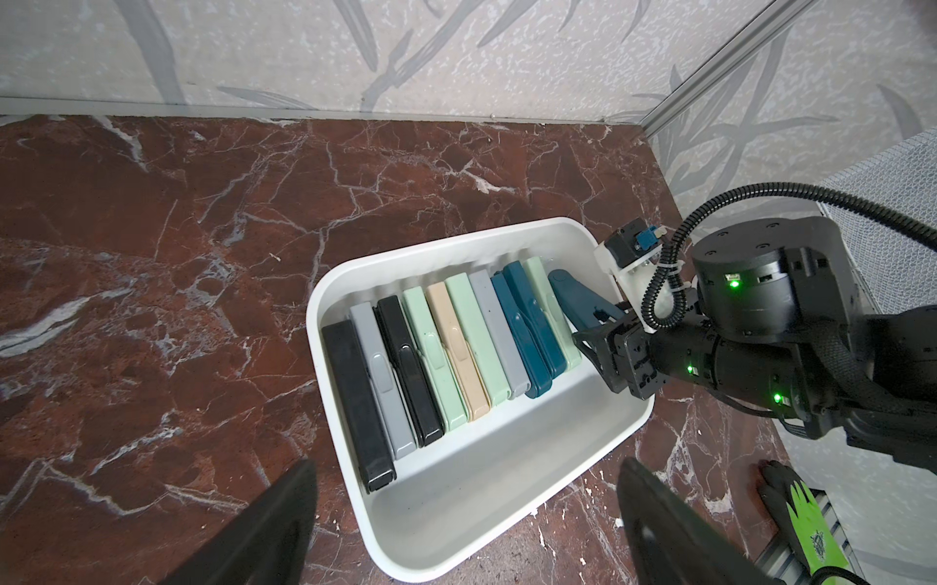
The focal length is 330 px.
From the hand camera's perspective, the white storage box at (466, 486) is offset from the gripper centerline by 23 cm down.
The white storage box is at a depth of 33 cm.
